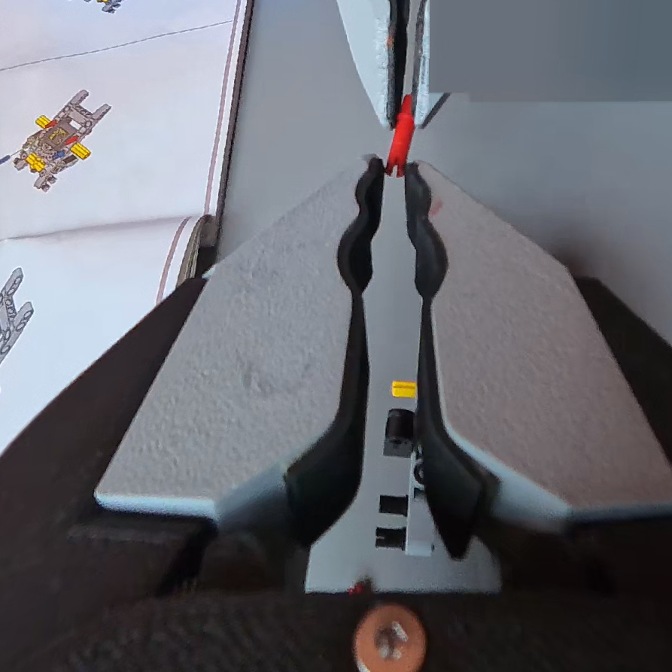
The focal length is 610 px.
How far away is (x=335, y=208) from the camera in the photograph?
0.361 feet

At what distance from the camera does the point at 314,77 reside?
27.6 cm

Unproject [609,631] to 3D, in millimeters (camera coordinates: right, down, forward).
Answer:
(23, 24, 54)

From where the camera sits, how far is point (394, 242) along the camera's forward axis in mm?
228

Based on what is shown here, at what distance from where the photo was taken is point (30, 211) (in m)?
0.286

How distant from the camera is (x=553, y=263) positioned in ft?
0.311

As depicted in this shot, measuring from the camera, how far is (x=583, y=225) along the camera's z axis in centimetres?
20.8

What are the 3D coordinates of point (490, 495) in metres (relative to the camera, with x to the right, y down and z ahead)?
(0.018, 0.017, 0.071)

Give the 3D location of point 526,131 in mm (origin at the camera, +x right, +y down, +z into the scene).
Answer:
(79, -85, 230)

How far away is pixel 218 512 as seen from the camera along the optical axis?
0.070 m

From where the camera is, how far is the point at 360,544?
0.194 metres

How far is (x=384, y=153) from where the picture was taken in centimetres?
24.5

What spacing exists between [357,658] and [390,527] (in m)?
0.140
